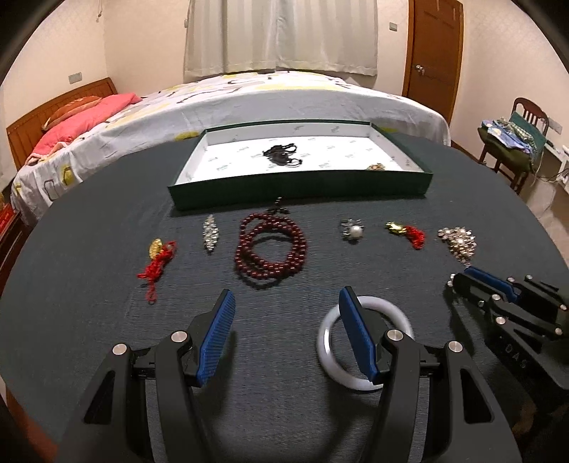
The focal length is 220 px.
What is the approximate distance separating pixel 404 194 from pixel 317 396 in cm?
25.6

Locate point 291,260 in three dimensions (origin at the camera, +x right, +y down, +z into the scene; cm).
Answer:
(0.3, 1.8, 17.7)

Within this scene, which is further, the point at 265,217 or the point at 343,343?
the point at 265,217

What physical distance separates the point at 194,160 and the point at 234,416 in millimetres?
324

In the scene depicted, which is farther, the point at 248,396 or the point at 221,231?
the point at 221,231

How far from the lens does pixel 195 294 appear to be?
163 millimetres

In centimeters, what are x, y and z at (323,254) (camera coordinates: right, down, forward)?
(3.2, 1.4, 19.1)

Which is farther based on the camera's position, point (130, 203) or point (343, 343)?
point (130, 203)

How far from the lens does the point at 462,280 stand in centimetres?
13.3

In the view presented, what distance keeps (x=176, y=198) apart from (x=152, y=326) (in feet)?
0.47

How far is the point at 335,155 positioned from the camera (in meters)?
0.33

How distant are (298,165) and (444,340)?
27.9cm

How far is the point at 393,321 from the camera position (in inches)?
5.49

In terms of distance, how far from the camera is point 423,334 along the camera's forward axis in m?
0.13

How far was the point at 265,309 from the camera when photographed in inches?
6.10

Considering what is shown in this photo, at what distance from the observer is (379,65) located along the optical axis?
142.9 cm

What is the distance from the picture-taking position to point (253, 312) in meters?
0.15
